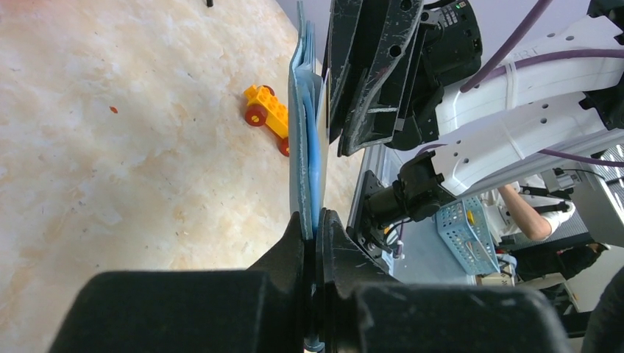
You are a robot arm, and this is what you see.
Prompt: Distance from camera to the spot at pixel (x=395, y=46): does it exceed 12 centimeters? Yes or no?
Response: Yes

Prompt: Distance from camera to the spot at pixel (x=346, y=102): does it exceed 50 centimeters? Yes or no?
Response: No

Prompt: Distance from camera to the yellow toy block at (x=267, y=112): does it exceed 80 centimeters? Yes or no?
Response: No

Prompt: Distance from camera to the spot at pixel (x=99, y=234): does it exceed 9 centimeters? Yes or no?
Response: Yes

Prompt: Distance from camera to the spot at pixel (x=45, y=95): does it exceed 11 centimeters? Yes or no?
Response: Yes

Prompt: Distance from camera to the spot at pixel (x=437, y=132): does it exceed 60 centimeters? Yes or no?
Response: No

